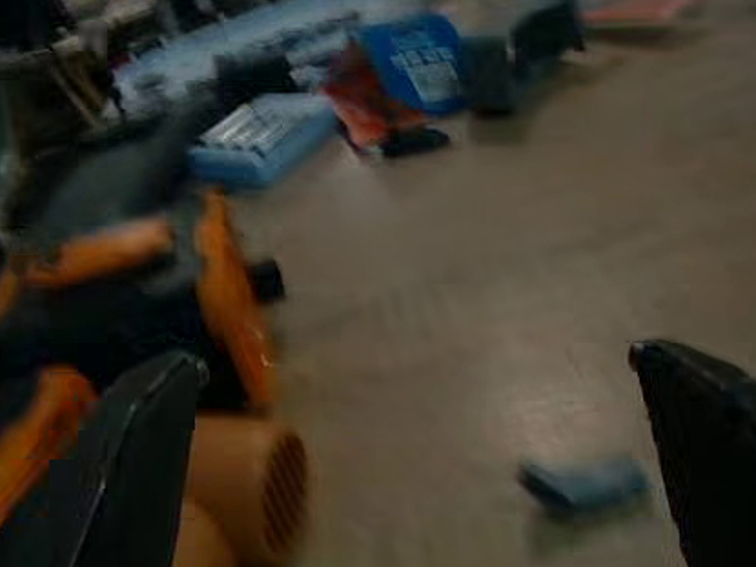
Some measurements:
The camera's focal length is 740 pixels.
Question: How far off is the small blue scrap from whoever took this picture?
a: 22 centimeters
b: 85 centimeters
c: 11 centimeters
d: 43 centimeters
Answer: a

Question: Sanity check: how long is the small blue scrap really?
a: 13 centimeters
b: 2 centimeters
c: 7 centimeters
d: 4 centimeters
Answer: d

